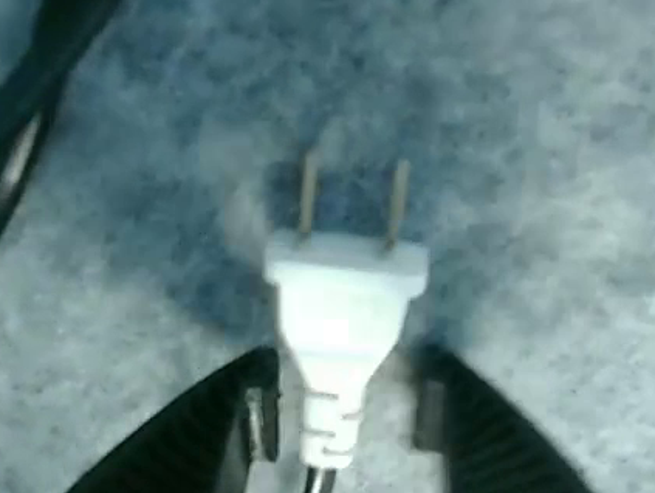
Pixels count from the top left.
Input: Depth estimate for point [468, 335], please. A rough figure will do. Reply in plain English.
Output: Seen from the camera, point [468, 335] lies at a depth of 12 cm.
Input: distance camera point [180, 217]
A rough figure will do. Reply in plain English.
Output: Looking through the camera, point [180, 217] is about 12 cm away.
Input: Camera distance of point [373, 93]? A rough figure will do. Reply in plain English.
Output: The camera sees point [373, 93] at a depth of 11 cm.
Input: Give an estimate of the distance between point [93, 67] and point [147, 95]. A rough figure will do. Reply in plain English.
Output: The Euclidean distance from point [93, 67] to point [147, 95] measures 1 cm.
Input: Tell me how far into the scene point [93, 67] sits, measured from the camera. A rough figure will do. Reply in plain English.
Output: The z-distance from the camera to point [93, 67] is 11 cm.
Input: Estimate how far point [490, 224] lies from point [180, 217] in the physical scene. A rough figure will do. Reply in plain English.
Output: The actual distance between point [180, 217] and point [490, 224] is close to 5 cm.
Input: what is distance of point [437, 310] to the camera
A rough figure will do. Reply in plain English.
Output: The distance from the camera to point [437, 310] is 12 cm.
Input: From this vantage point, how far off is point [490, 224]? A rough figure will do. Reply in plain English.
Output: The distance from the camera to point [490, 224] is 11 cm.
